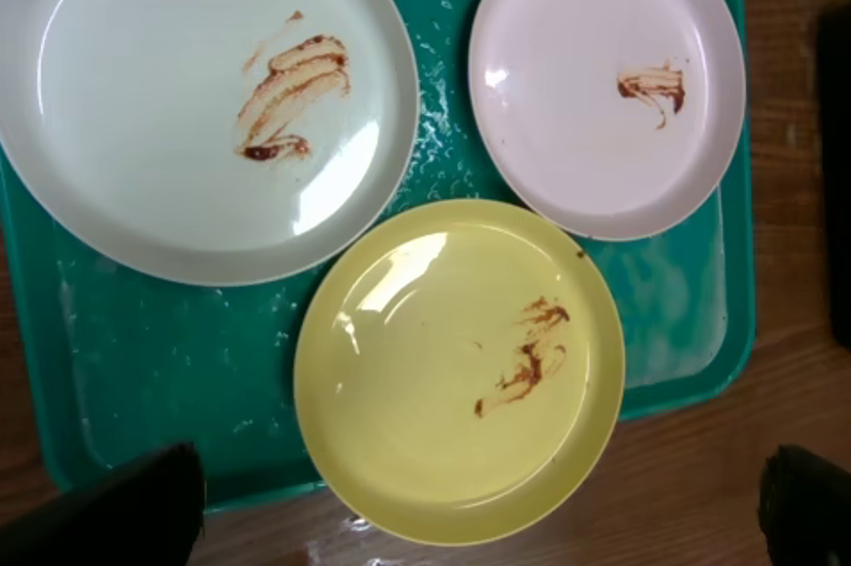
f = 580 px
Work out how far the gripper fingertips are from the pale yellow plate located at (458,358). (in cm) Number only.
23.0
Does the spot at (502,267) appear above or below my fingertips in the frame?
above
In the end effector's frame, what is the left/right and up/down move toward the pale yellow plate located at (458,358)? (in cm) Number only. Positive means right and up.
[-1.3, -11.7]
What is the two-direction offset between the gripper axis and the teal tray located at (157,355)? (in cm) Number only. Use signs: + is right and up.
[-15.9, -9.2]
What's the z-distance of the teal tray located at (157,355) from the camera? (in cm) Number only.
28.2
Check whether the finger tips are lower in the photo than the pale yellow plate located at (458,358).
yes
